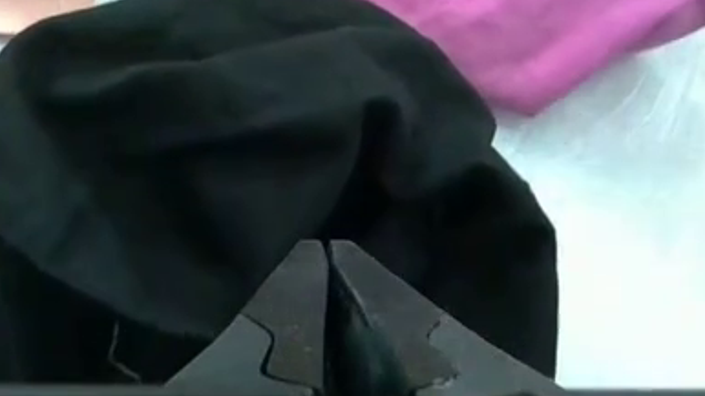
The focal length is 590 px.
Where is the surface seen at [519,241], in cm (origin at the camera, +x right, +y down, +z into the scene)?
(5.0, 1.3, 18.8)

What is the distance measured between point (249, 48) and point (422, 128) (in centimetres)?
5.8

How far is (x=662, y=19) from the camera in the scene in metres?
0.28

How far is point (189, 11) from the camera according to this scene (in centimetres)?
17.5

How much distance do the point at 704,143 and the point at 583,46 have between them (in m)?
0.10

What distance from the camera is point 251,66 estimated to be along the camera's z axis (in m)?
0.17

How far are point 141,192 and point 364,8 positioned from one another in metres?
0.10

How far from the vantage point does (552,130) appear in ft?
0.99

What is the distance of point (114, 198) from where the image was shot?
0.15 meters

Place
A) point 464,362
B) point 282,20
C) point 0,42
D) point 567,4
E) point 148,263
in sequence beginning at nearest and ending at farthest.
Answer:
point 464,362, point 148,263, point 282,20, point 0,42, point 567,4

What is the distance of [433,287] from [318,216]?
46 millimetres

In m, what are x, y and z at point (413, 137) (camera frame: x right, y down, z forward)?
(0.018, -0.018, 0.181)

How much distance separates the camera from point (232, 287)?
156 mm

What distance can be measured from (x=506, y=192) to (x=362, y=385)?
0.12 meters

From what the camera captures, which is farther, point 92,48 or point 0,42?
point 0,42

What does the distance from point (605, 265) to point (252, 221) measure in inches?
7.78

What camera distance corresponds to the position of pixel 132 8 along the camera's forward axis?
17.2 cm

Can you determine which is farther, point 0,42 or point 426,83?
point 0,42

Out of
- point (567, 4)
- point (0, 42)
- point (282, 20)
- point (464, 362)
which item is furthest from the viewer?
point (567, 4)

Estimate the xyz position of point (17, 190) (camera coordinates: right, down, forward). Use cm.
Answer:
(-8.6, -0.2, 14.2)

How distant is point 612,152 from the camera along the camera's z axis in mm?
312

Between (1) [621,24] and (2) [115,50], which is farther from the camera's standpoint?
(1) [621,24]

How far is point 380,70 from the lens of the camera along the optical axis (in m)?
0.18
